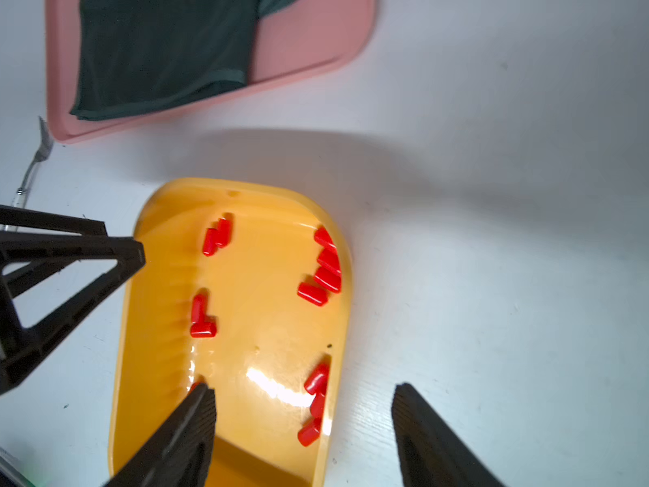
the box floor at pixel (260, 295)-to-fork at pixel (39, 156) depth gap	8 cm
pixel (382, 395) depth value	20 cm
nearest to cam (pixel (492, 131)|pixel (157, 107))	pixel (492, 131)
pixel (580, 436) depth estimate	18 cm
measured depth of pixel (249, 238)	23 cm
